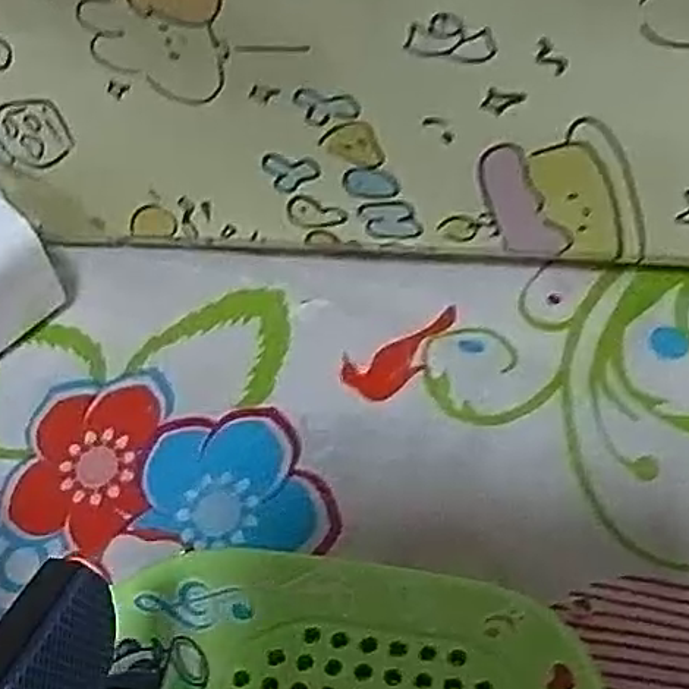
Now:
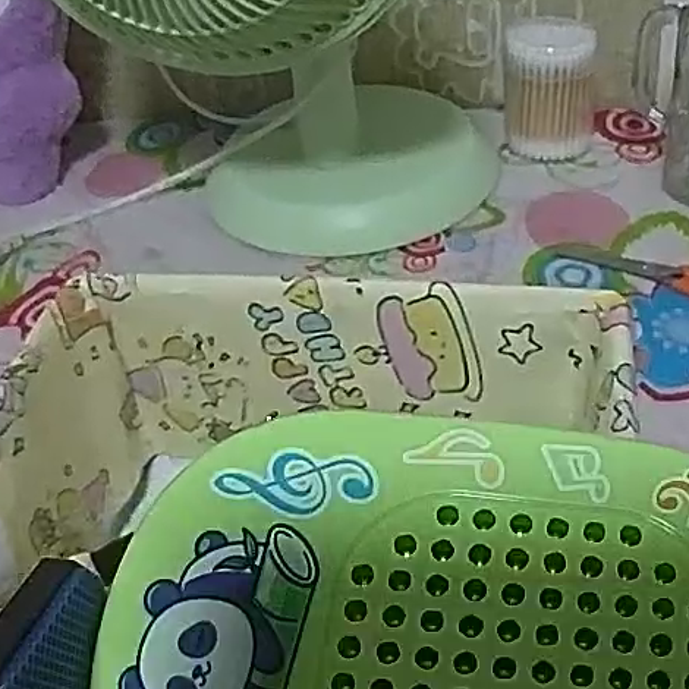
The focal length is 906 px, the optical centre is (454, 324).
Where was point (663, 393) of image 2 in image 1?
out of view
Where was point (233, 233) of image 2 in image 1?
out of view
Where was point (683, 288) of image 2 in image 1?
out of view
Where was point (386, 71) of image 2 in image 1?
out of view
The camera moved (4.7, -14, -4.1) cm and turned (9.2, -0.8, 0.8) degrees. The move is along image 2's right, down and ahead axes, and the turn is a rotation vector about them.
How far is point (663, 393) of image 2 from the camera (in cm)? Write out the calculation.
Same point in image 1: out of view, so can't triangulate
Depth ≈ 38.9 cm
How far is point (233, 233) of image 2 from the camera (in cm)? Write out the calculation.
Same point in image 1: out of view, so can't triangulate
Depth ≈ 49.5 cm
